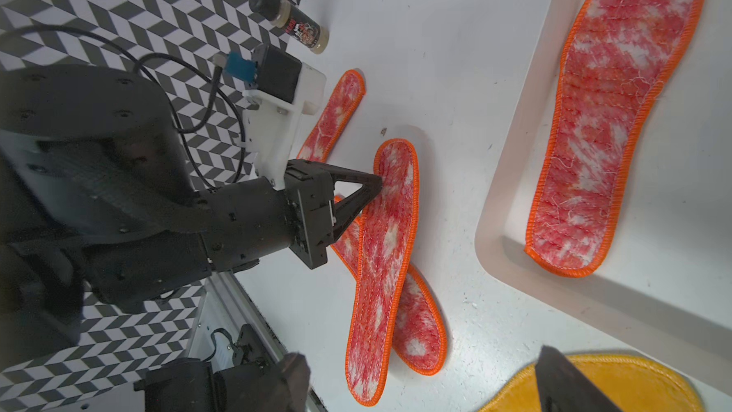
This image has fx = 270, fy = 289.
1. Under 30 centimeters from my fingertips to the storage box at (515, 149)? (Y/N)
Y
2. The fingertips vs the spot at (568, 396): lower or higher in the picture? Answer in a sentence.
The fingertips are higher in the picture.
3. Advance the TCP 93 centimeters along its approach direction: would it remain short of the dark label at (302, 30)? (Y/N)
N
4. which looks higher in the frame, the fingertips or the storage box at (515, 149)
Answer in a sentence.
The storage box at (515, 149) is higher in the frame.
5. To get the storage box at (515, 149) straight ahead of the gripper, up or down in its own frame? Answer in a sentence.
In gripper coordinates, the vertical direction toward the storage box at (515, 149) is up.
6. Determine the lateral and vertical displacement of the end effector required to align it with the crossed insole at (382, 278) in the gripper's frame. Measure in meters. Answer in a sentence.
In the gripper frame, pointing the fingers straight at the crossed insole at (382, 278) calls for a shift of 0.020 meters left and 0.100 meters down.
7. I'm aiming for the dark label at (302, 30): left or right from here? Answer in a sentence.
Measured against the claw, the dark label at (302, 30) lies left.
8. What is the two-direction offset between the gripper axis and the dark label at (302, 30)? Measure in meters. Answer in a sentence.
Aligning the claw with the dark label at (302, 30) in the gripper's own frame takes 0.147 meters left and 0.119 meters up.
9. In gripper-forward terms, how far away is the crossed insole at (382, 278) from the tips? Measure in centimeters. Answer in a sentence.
The forward distance from the fingertips along the gripper's pointing direction to the crossed insole at (382, 278) is 15.3 centimeters.
